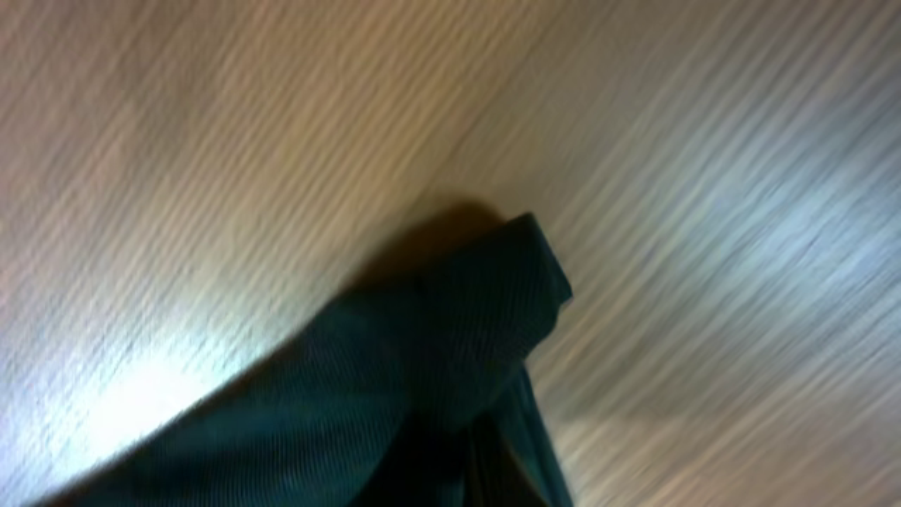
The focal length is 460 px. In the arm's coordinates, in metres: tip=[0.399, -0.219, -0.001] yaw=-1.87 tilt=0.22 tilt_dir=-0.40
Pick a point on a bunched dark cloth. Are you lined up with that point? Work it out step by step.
Bunched dark cloth: pixel (421, 380)
Where the gripper would land: (444, 405)
Offset right in the picture ≈ -0.005 m
Offset up in the picture ≈ 0.008 m
Picture right, in the arm's axes = (cos(yaw), sin(yaw)) = (cos(-1.87), sin(-1.87)) = (-0.295, -0.956)
Picture up, in the arm's axes = (-sin(yaw), cos(yaw)) = (0.956, -0.295)
Move = offset right · picture right + offset up · picture up = -0.005 · (-0.295, -0.956) + 0.008 · (0.956, -0.295) = (0.009, 0.002) m
Goal = tip + move = (0.399, -0.219) + (0.009, 0.002) = (0.408, -0.217) m
Distance to move = √(0.009² + 0.002²) = 0.009 m
Lined up (within 0.02 m)? 0.009 < 0.02, so yes
